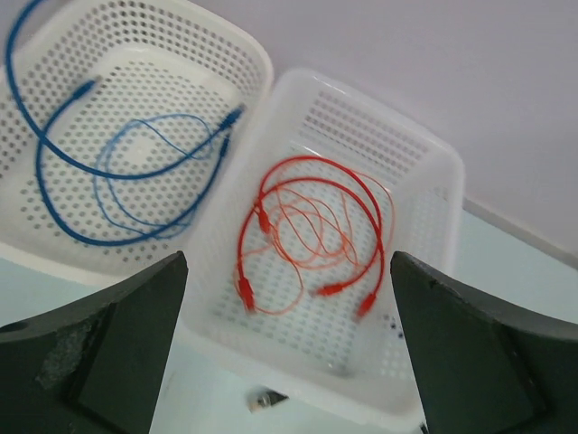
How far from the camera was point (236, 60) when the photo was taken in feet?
1.55

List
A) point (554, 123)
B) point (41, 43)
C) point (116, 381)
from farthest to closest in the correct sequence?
1. point (554, 123)
2. point (41, 43)
3. point (116, 381)

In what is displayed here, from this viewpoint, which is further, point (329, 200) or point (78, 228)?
point (329, 200)

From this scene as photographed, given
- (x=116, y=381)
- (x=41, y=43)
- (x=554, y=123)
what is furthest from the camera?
(x=554, y=123)

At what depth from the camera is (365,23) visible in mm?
403

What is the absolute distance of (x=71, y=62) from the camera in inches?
16.19

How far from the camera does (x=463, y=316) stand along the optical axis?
0.09 m

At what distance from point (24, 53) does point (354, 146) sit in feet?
1.27

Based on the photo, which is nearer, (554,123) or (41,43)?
(41,43)

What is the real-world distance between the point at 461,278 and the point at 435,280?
1.529 feet

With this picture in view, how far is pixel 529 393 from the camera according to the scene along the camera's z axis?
0.06 m

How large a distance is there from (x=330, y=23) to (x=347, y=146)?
156 mm

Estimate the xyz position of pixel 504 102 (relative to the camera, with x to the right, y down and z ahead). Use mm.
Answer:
(258, -142, 425)

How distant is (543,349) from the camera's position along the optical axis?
60 mm

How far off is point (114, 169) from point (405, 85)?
37.7cm

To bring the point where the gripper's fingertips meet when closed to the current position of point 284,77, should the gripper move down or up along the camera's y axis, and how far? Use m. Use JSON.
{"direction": "up", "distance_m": 0.189}

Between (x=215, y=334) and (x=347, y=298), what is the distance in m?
0.18

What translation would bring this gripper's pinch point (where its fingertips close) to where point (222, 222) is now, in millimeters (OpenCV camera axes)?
(-68, -14, 204)

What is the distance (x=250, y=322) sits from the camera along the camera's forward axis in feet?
1.31

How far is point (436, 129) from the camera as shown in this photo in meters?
0.49

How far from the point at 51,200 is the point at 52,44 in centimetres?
16.7

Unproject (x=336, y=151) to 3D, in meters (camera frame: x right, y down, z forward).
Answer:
(0.064, -0.098, 0.508)

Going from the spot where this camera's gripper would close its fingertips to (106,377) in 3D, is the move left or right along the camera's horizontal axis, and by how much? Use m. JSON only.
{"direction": "left", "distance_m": 0.043}

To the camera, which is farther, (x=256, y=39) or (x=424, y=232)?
(x=256, y=39)

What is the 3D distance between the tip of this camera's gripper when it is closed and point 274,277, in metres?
0.28

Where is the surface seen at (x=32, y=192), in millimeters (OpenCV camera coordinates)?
(-283, -30, 381)

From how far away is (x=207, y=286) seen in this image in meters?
0.38
